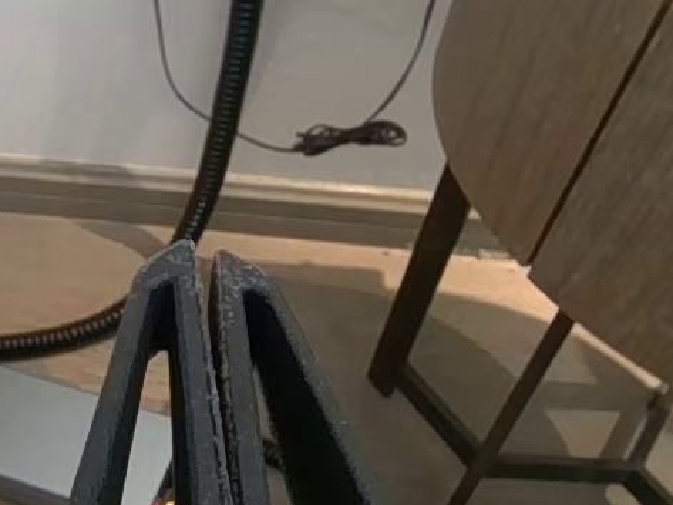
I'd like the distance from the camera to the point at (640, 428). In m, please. Approximately 0.932 m
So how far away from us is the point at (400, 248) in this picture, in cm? Approximately 102.4 cm
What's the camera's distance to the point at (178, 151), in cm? Approximately 91.1 cm
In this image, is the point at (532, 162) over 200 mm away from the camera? Yes
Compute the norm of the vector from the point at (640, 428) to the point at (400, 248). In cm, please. Approximately 28.8 cm
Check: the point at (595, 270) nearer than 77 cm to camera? Yes
